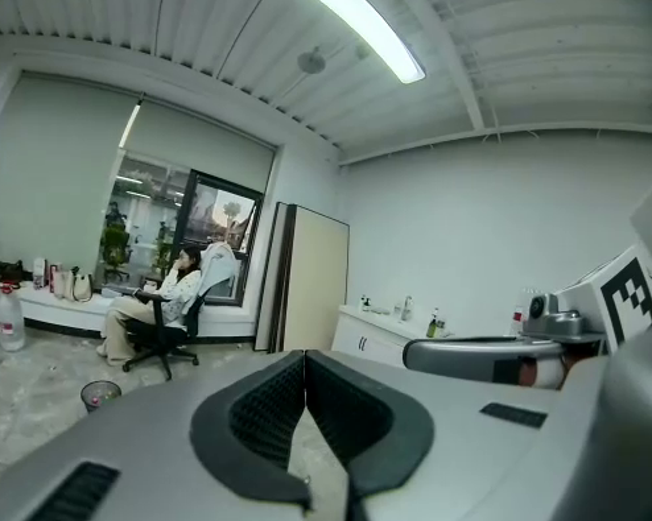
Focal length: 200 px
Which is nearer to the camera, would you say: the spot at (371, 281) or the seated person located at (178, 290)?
the seated person located at (178, 290)

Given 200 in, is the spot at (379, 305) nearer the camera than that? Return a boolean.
true

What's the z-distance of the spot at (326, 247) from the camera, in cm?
254.0 cm

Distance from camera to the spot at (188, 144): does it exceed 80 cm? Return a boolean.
true

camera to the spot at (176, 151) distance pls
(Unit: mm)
1657 mm

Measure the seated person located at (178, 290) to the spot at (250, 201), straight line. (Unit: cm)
156.1 cm

